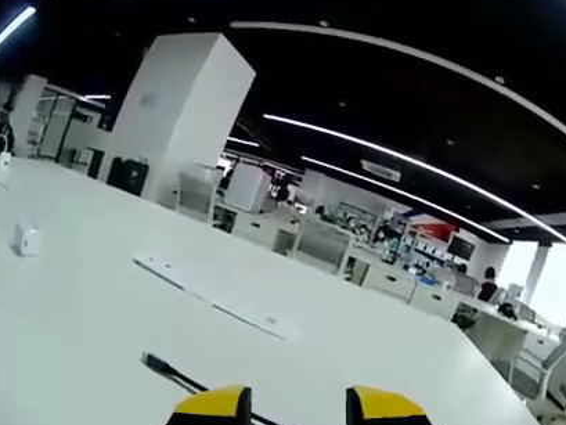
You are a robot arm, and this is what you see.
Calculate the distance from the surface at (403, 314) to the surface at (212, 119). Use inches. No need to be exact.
129 in

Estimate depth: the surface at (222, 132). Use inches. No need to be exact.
145 in

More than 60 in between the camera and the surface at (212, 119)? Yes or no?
Yes

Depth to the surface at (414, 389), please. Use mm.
311 mm

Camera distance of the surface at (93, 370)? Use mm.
172 mm

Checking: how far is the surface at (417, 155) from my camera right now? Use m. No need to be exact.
4.49 m

